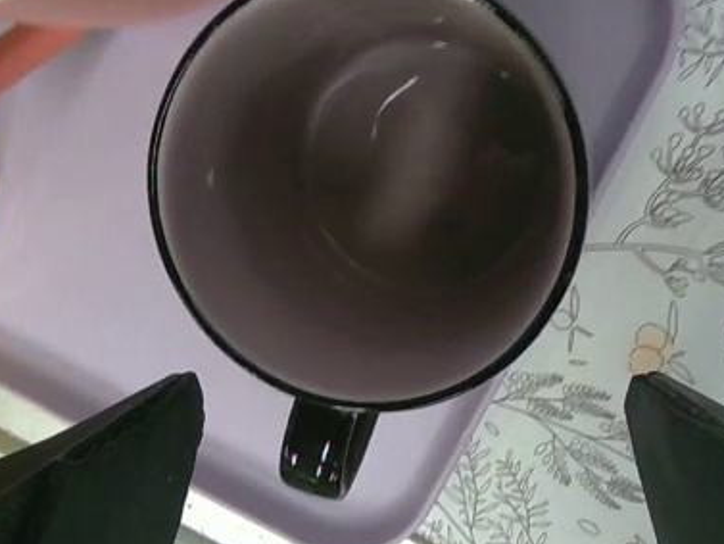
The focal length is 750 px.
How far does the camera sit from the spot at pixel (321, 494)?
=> 178 millimetres
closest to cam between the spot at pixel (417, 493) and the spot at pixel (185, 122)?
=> The spot at pixel (185, 122)
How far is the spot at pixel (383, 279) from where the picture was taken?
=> 230 millimetres
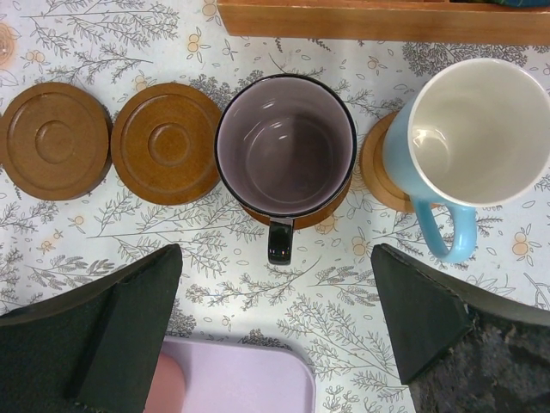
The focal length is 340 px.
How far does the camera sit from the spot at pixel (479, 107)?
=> 224 millimetres
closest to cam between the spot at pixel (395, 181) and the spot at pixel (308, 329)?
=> The spot at pixel (395, 181)
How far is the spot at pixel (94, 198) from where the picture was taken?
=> 317 millimetres
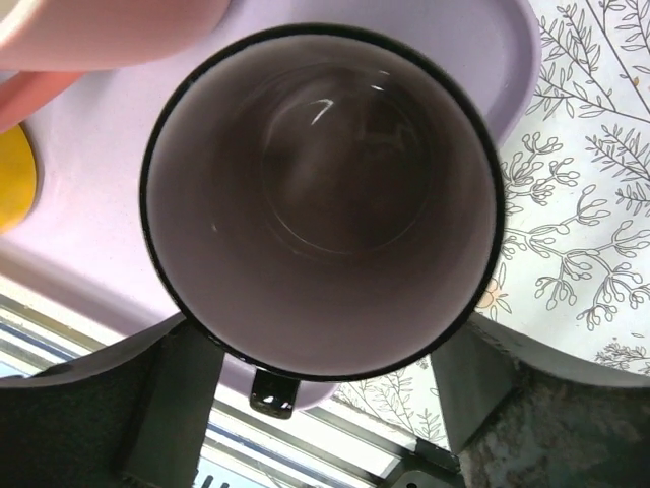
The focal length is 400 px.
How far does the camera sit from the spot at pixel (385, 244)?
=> 178 millimetres
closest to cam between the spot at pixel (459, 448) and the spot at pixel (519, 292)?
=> The spot at pixel (459, 448)
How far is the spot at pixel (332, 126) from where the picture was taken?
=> 163 millimetres
